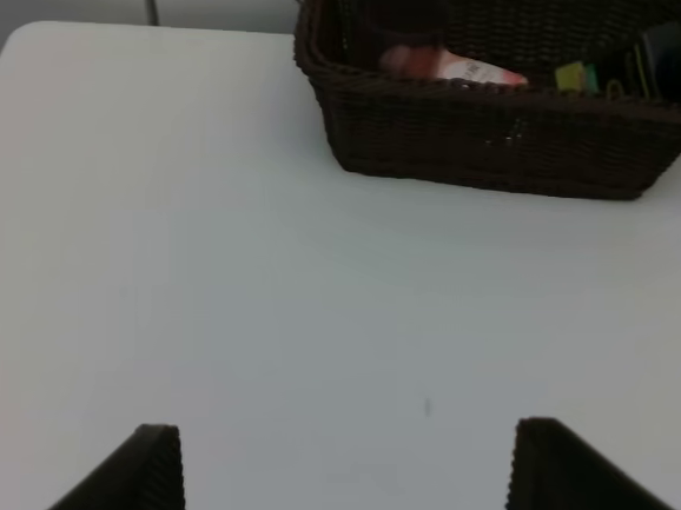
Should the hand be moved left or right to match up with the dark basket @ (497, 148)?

Right.

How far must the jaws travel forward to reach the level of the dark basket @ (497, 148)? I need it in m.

Approx. 0.391 metres.

